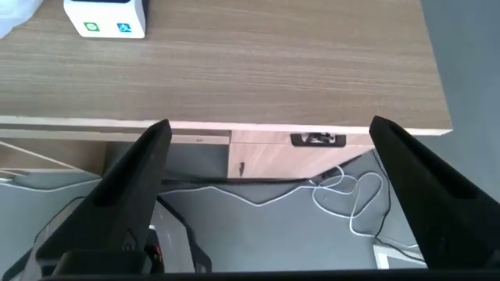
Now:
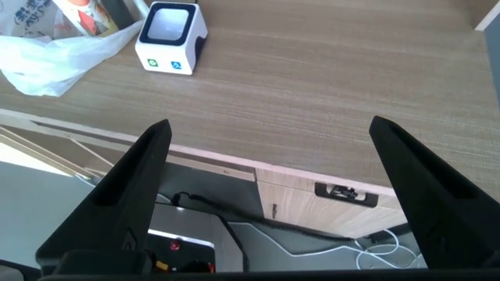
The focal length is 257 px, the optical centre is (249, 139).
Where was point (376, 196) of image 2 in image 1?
[345, 136]
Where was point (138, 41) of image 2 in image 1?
[67, 0]
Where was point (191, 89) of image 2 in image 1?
[149, 55]
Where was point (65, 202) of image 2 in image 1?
out of view
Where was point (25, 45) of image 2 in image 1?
out of view
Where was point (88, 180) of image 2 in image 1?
[8, 182]
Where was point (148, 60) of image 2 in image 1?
[85, 24]
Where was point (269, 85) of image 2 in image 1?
[234, 42]
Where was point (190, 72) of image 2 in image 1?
[142, 36]
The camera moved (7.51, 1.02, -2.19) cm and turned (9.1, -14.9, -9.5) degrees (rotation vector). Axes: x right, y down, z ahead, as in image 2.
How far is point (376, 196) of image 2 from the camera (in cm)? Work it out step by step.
Match in image 1: (345, 136)
Lens distortion: small
Without the rotation = (345, 136) rotated by (-9.1, 14.9, 9.5) degrees = (429, 205)
Shift in x = 429 − 376 = 53 px
Pixels from centre = 429 − 249 = 180 px
Depth = (focal length × move right − pixels from centre × move ahead) / shift = (257 × 7.51 − 180 × (-2.19)) / 53 = (1930.07 − (-394.2)) / 53 = 2324.27 / 53 = 43.9 cm
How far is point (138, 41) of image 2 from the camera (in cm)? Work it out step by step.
Match in image 1: (67, 0)
Lens distortion: small
Without the rotation = (67, 0) rotated by (-9.1, 14.9, 9.5) degrees = (178, 44)
Shift in x = 178 − 138 = 40 px
Pixels from centre = 178 − 249 = -71 px
Depth = (focal length × move right − pixels from centre × move ahead) / shift = (257 × 7.51 − (-71) × (-2.19)) / 40 = (1930.07 − 155.49) / 40 = 1774.58 / 40 = 44.4 cm
